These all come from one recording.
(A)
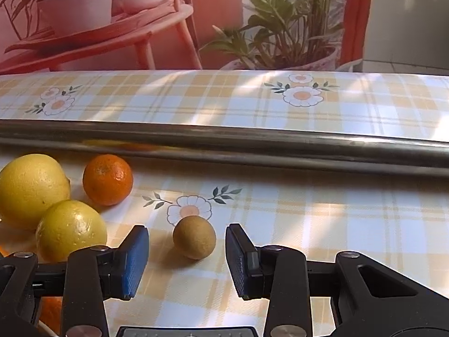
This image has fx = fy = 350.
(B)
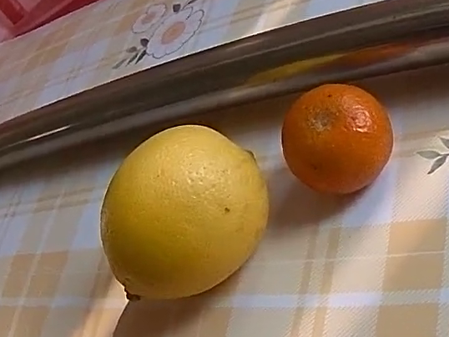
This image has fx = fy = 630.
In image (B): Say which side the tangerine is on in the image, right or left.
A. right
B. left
A
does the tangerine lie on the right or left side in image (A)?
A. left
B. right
A
